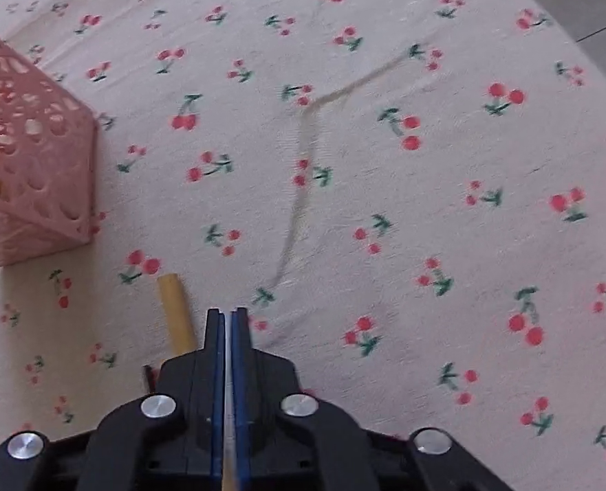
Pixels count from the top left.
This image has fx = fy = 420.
can see the tablecloth:
Yes
